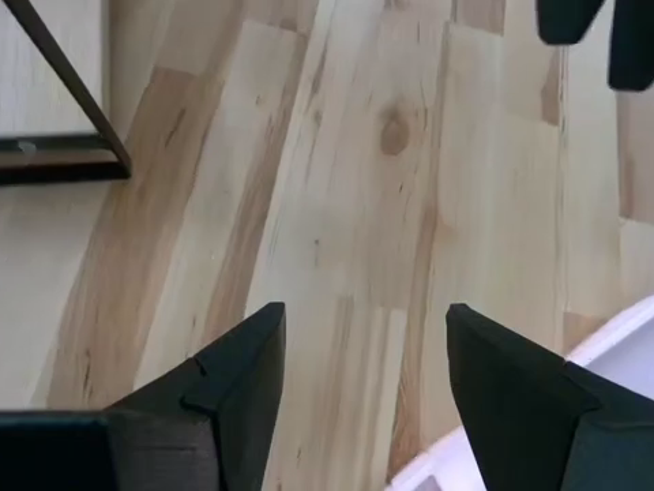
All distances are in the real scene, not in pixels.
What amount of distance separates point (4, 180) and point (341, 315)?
0.197 metres

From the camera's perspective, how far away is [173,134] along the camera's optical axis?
0.850ft

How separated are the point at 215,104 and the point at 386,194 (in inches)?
4.59

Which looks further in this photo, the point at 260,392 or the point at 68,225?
the point at 68,225

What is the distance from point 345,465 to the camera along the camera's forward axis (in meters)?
0.230

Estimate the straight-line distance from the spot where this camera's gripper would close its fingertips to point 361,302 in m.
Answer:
0.141

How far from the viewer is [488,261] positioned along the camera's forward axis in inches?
10.35

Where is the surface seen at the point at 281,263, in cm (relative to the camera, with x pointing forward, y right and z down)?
(25.1, -2.6, 1.1)

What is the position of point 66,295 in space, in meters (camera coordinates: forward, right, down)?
(0.232, -0.137, 0.026)

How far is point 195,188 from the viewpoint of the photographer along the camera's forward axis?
9.95 inches

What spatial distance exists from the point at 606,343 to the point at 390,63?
214 mm

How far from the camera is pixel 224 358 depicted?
74 millimetres

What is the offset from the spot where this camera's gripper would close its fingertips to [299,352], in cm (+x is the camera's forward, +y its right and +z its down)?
(13.3, -2.7, 3.9)

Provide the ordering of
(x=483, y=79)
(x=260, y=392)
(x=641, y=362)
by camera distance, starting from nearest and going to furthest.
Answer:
(x=260, y=392) → (x=641, y=362) → (x=483, y=79)

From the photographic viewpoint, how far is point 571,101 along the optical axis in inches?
12.06

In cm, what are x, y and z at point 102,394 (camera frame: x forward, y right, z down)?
(22.1, -11.3, 7.5)

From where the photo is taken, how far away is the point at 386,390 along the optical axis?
0.244 meters

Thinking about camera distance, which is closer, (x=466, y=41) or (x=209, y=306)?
(x=209, y=306)

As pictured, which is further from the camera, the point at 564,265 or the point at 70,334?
the point at 564,265

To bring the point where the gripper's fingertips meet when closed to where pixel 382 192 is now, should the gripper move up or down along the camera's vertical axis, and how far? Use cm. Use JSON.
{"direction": "up", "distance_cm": 5.2}

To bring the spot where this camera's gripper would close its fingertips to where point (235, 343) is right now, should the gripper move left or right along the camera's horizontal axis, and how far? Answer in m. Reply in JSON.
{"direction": "left", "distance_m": 0.028}

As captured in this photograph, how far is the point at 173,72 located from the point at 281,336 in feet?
0.762

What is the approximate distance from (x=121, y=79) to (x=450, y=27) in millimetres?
222

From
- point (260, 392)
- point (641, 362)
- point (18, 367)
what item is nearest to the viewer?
point (260, 392)

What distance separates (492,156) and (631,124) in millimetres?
114

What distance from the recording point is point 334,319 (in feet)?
0.813

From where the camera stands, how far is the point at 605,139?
300 mm
